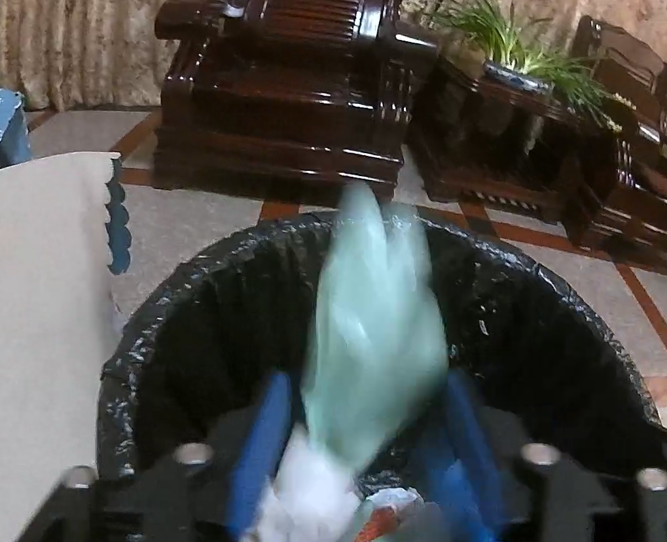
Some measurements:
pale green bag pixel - (x=370, y=323)
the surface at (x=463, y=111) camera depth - 130 cm
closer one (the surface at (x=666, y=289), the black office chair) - black office chair not visible
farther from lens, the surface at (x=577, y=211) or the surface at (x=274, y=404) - the surface at (x=577, y=211)
